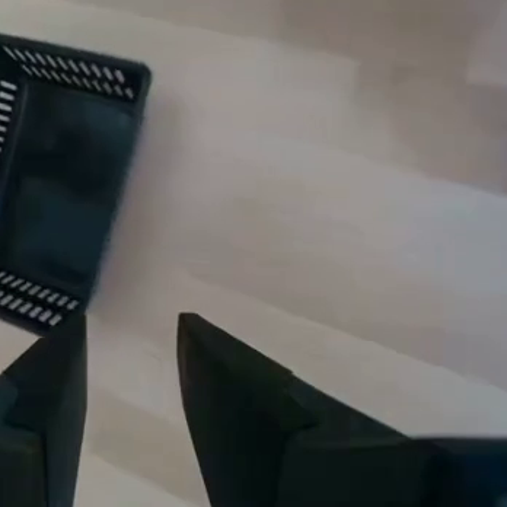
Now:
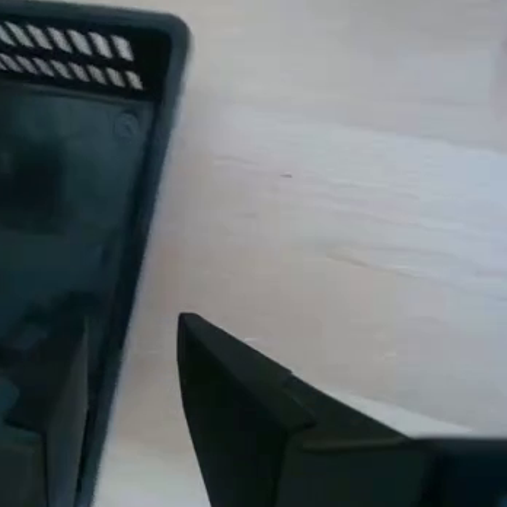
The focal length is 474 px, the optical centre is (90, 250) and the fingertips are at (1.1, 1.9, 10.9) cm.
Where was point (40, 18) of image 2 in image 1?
[74, 57]
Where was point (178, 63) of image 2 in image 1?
[145, 89]
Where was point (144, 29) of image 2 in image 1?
[128, 69]
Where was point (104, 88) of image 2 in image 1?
[111, 95]
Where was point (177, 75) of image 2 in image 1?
[143, 95]
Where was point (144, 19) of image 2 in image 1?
[126, 64]
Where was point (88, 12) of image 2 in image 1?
[99, 57]
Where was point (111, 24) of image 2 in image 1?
[110, 64]
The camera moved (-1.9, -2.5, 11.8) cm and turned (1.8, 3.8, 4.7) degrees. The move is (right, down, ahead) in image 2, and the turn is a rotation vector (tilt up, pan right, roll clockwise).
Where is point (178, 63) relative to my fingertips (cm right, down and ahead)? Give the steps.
Match in image 1: (145, 89)
Lens distortion: small
With the camera's turn undone = (145, 89) rotated by (-1.8, -3.8, -4.7) degrees = (100, 104)
Disparity in x = 100 - 178 = -78 px
Pixels from centre = 100 - 90 = 10 px
Depth = (focal length * move right - pixels from centre * move ahead) / disparity = (474 * (-1.9) - 10 * 11.8) / (-78) = (-900.6 - 118) / (-78) = -1018.6 / (-78) = 13.1 cm
Right of the camera = (x - centre x) * depth / focal length = (178 - 90) * 13.1 / 474 = 2.4 cm
Down from the camera = (y - centre y) * depth / focal length = (63 - 250) * 13.1 / 474 = -5.2 cm
From the fingertips = (right, down, depth) - fingertips = (2.4, -5.2, 13.1) - (1.1, 1.9, 10.9) = (1.3, -7.1, 2.2) cm
Is that point where the fingertips would close? no
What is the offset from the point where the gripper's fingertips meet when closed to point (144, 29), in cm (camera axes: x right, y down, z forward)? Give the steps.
Match in image 1: (128, 69)
Lens distortion: small
With the camera's turn undone = (128, 69) rotated by (-1.8, -3.8, -4.7) degrees = (82, 85)
Disparity in x = 82 - 144 = -62 px
Pixels from centre = 82 - 90 = -8 px
Depth = (focal length * move right - pixels from centre * move ahead) / disparity = (474 * (-1.9) - (-8) * 11.8) / (-62) = (-900.6 - (-94.4)) / (-62) = -806.2 / (-62) = 13.0 cm
Right of the camera = (x - centre x) * depth / focal length = (144 - 90) * 13.0 / 474 = 1.5 cm
Down from the camera = (y - centre y) * depth / focal length = (29 - 250) * 13.0 / 474 = -6.1 cm
From the fingertips = (right, down, depth) - fingertips = (1.5, -6.1, 13.0) - (1.1, 1.9, 10.9) = (0.4, -8.0, 2.1) cm
Is that point where the fingertips would close? no
